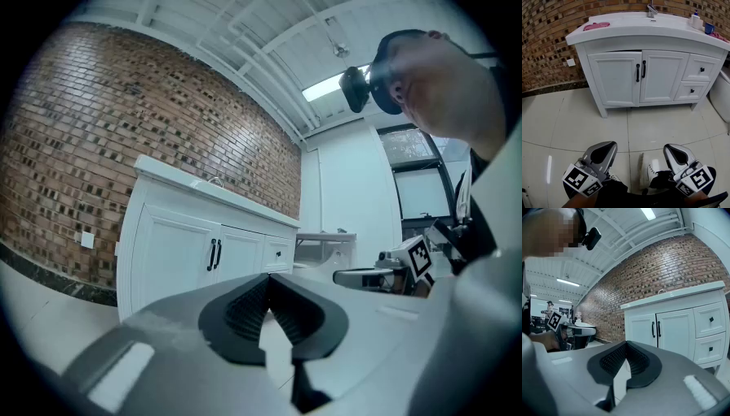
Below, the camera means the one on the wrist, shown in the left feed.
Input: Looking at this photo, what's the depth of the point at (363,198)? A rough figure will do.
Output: 145 cm
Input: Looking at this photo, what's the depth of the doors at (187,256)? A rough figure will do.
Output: 43 cm
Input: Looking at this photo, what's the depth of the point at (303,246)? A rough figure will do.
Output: 172 cm
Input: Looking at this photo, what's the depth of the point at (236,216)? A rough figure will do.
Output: 61 cm
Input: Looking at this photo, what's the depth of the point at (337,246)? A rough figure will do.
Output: 123 cm
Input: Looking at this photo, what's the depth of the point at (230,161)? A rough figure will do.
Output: 109 cm
